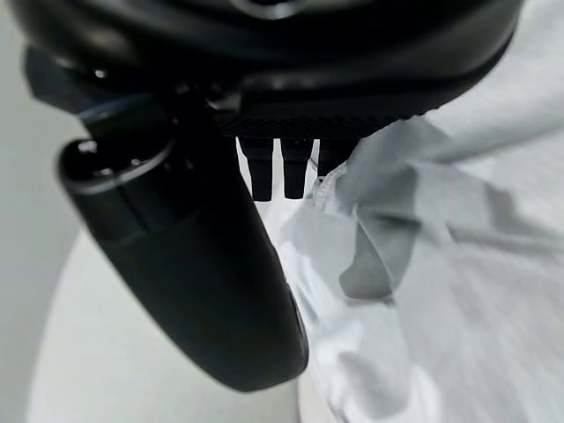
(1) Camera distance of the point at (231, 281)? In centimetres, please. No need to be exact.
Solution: 6
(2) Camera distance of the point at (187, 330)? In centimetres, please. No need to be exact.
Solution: 7
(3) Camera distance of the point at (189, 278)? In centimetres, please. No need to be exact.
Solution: 6
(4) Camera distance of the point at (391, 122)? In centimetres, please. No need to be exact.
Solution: 6
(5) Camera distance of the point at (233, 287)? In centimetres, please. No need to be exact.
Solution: 7
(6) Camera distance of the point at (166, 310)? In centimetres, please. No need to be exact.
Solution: 7
